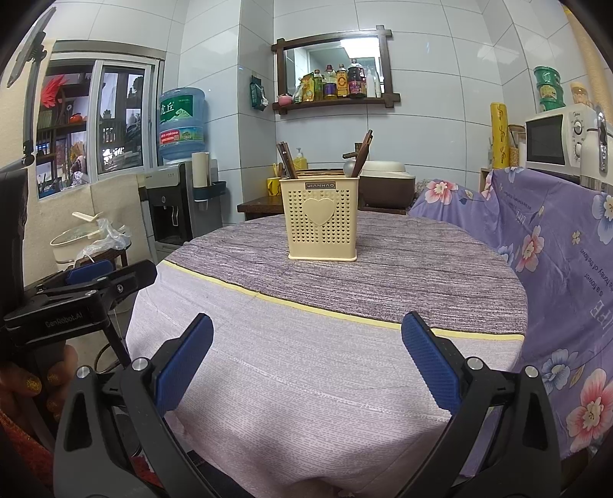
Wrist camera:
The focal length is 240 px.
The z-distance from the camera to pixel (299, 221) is 0.432 metres.
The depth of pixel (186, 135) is 0.967 metres.
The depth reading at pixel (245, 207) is 1.124 metres.
